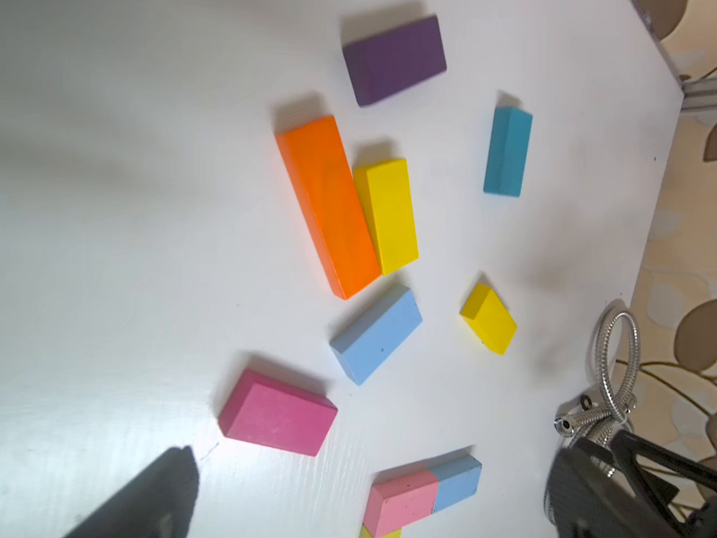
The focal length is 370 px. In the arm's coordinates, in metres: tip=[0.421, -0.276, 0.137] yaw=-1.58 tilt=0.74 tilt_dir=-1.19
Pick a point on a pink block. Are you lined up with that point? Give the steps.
Pink block: pixel (274, 414)
Spot straight below the gripper: (222, 328)
Offset right in the image ≈ 0.018 m
Offset up in the image ≈ -0.046 m
Image right, in the arm's axes = (cos(yaw), sin(yaw)) = (cos(-1.58), sin(-1.58)) = (-0.009, -1.000)
Image up, in the arm's axes = (-sin(yaw), cos(yaw)) = (1.000, -0.009)
Move = offset right × image right + offset up × image up = 0.018 × (-0.009, -1.000) + (-0.046) × (1.000, -0.009) = (-0.046, -0.018) m
Target = tip + move = (0.421, -0.276) + (-0.046, -0.018) = (0.375, -0.294) m
Distance to move = √((-0.046)² + (-0.018)²) = 0.049 m
Lined up (within 0.02 m)? 0.049 ≥ 0.02, so no
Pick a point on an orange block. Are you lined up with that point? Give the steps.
Orange block: pixel (311, 146)
Spot straight below the gripper: (222, 328)
Offset right in the image ≈ 0.043 m
Offset up in the image ≈ 0.082 m
Image right, in the arm's axes = (cos(yaw), sin(yaw)) = (cos(-1.58), sin(-1.58)) = (-0.009, -1.000)
Image up, in the arm's axes = (-sin(yaw), cos(yaw)) = (1.000, -0.009)
Move = offset right × image right + offset up × image up = 0.043 × (-0.009, -1.000) + 0.082 × (1.000, -0.009) = (0.082, -0.044) m
Target = tip + move = (0.421, -0.276) + (0.082, -0.044) = (0.503, -0.320) m
Distance to move = √(0.082² + (-0.044)²) = 0.093 m
Lined up (within 0.02 m)? 0.093 ≥ 0.02, so no
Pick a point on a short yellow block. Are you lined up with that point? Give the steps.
Short yellow block: pixel (380, 181)
Spot straight below the gripper: (222, 328)
Offset right in the image ≈ 0.085 m
Offset up in the image ≈ 0.067 m
Image right, in the arm's axes = (cos(yaw), sin(yaw)) = (cos(-1.58), sin(-1.58)) = (-0.009, -1.000)
Image up, in the arm's axes = (-sin(yaw), cos(yaw)) = (1.000, -0.009)
Move = offset right × image right + offset up × image up = 0.085 × (-0.009, -1.000) + 0.067 × (1.000, -0.009) = (0.066, -0.086) m
Target = tip + move = (0.421, -0.276) + (0.066, -0.086) = (0.487, -0.362) m
Distance to move = √(0.066² + (-0.086)²) = 0.108 m
Lined up (within 0.02 m)? 0.108 ≥ 0.02, so no
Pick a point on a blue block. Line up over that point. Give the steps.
Blue block: pixel (388, 323)
Spot straight below the gripper: (222, 328)
Offset right in the image ≈ 0.094 m
Offset up in the image ≈ -0.015 m
Image right, in the arm's axes = (cos(yaw), sin(yaw)) = (cos(-1.58), sin(-1.58)) = (-0.009, -1.000)
Image up, in the arm's axes = (-sin(yaw), cos(yaw)) = (1.000, -0.009)
Move = offset right × image right + offset up × image up = 0.094 × (-0.009, -1.000) + (-0.015) × (1.000, -0.009) = (-0.016, -0.094) m
Target = tip + move = (0.421, -0.276) + (-0.016, -0.094) = (0.405, -0.370) m
Distance to move = √((-0.016)² + (-0.094)²) = 0.095 m
Lined up to begin with (within 0.02 m)? 0.095 ≥ 0.02, so no
